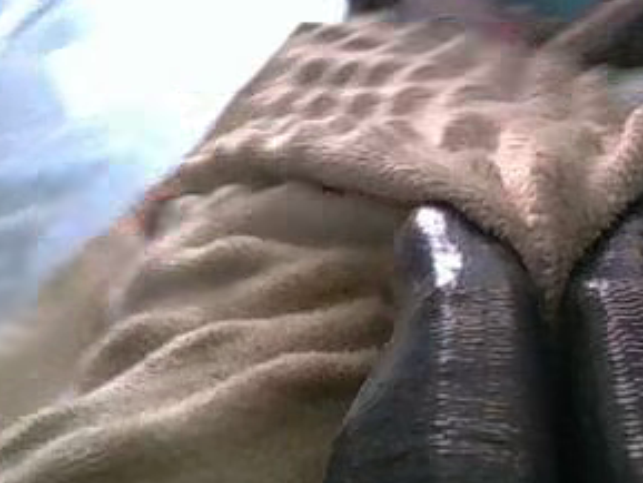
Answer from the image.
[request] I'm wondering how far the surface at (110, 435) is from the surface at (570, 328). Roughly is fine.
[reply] 44 millimetres
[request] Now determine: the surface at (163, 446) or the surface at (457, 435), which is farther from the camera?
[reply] the surface at (163, 446)
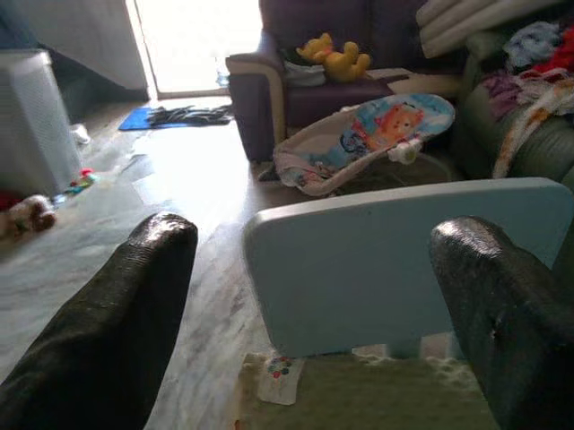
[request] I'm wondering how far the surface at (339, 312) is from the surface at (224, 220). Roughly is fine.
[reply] 1041 millimetres
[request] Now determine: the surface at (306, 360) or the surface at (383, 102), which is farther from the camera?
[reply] the surface at (383, 102)
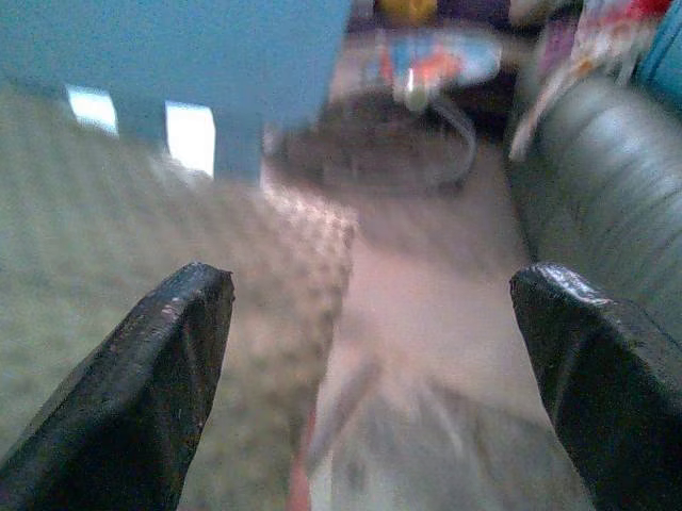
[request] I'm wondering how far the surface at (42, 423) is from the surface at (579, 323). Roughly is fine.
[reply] 84 millimetres
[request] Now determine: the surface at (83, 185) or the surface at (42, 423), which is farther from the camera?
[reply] the surface at (83, 185)
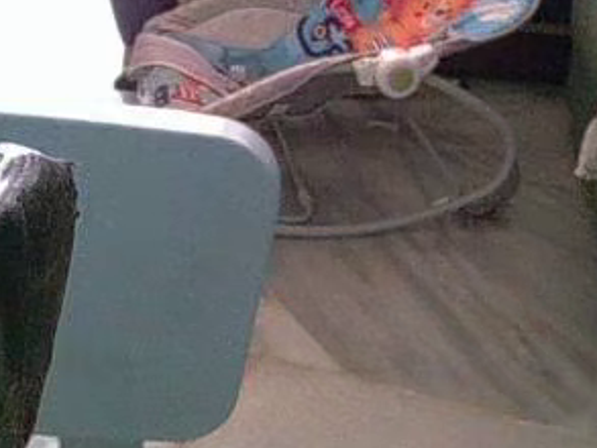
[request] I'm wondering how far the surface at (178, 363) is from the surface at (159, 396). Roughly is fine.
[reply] 25 millimetres
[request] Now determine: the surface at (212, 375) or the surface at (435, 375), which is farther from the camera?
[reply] the surface at (435, 375)
